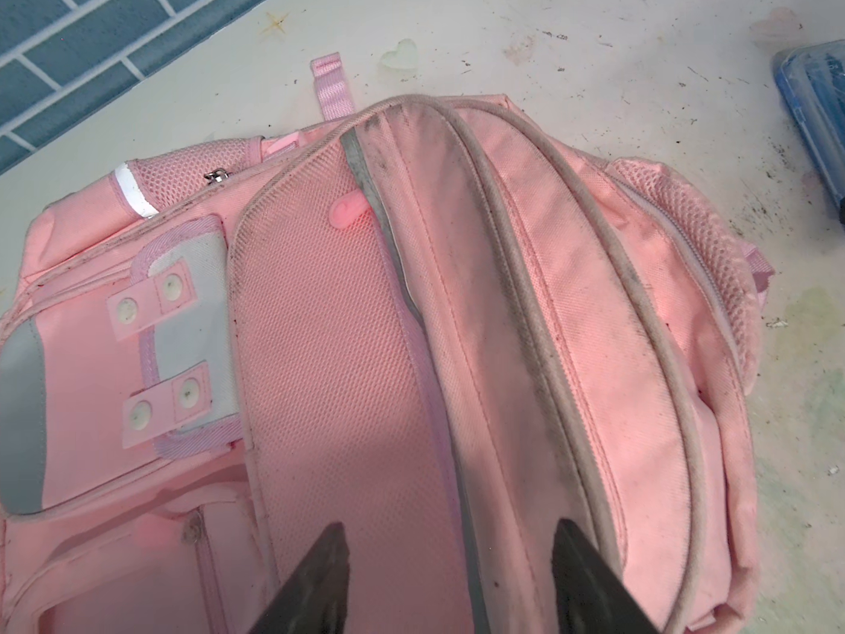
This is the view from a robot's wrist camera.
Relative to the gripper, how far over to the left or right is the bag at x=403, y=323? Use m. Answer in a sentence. The lateral offset of the bag at x=403, y=323 from the gripper fingertips is 0.017m to the left.
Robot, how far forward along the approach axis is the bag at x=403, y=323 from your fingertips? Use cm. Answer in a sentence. Counting only the direction the gripper points, the bag at x=403, y=323 is ahead of the jaw tips by 9.1cm.
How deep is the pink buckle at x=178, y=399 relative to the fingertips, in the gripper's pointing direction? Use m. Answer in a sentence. Ignoring sideways offset, the pink buckle at x=178, y=399 is ahead of the fingertips along the gripper's axis by 0.115m.
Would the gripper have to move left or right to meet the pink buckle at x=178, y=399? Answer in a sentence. In the photo, the pink buckle at x=178, y=399 is found to the left of the gripper.
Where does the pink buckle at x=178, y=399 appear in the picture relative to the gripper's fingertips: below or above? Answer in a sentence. In the picture, the pink buckle at x=178, y=399 is above the gripper's fingertips.
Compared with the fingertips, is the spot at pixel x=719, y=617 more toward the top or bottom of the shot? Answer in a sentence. The spot at pixel x=719, y=617 is closer to the bottom edge than the fingertips.
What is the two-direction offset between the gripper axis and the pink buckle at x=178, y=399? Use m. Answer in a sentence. The sideways and vertical offset from the gripper's axis to the pink buckle at x=178, y=399 is 0.143m to the left and 0.052m down.
